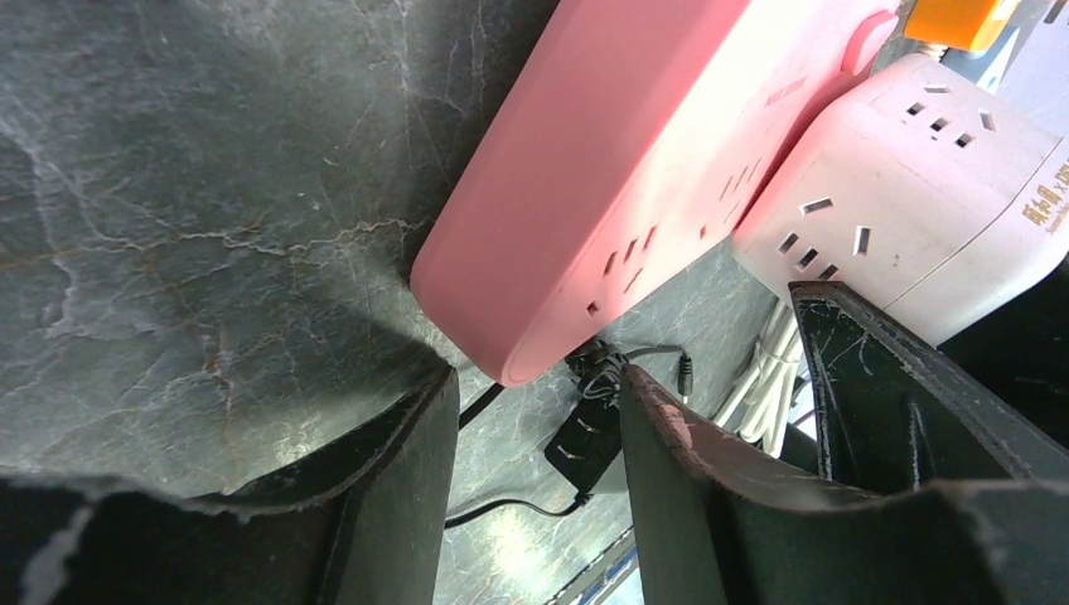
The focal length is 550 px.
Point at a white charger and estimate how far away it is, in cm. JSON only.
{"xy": [910, 207], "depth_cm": 12.6}
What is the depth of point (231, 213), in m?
0.086
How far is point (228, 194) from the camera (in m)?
0.085
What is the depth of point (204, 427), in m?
0.104
